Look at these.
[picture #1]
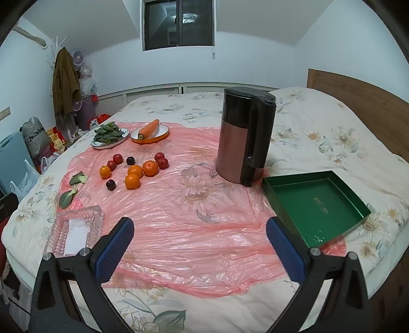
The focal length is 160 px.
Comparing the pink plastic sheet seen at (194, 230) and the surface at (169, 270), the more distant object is the pink plastic sheet seen at (194, 230).
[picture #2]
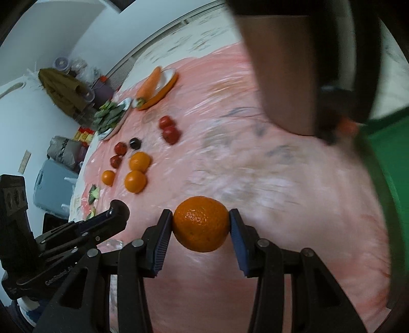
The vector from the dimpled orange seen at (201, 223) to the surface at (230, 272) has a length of 8 cm.
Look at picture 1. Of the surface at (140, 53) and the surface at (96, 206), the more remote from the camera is the surface at (140, 53).
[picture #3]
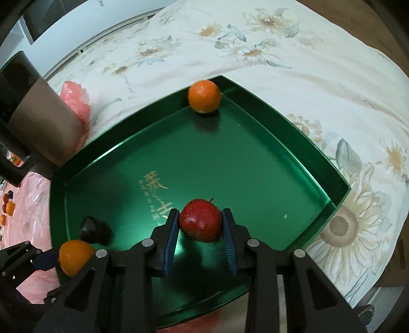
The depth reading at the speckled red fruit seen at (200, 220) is 10 cm.
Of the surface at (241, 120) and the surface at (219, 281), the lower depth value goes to the surface at (219, 281).
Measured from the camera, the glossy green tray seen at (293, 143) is 14 cm away.
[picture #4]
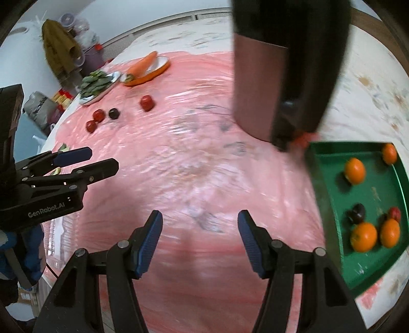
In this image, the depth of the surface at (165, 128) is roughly 26 cm.
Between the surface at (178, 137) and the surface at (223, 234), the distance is 16 cm.
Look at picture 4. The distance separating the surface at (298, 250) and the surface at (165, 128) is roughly 25 cm.
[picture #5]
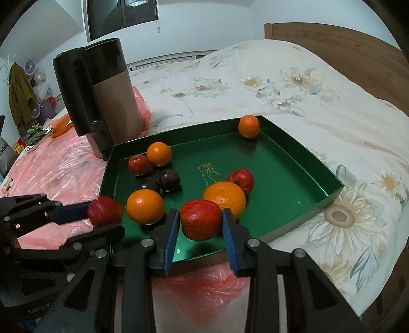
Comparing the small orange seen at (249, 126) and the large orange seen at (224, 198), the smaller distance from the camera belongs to the large orange.
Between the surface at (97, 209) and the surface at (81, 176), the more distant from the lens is the surface at (81, 176).
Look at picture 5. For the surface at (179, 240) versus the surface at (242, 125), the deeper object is the surface at (242, 125).
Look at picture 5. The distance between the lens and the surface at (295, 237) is 14 cm.
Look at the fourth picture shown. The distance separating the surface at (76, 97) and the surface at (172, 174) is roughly 75 cm.
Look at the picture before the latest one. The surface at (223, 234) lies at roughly 16 cm from the camera.
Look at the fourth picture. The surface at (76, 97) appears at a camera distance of 53 cm.
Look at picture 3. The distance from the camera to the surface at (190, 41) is 33 cm.
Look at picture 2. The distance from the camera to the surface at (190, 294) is 14 cm.
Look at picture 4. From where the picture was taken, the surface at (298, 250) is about 7 cm away.
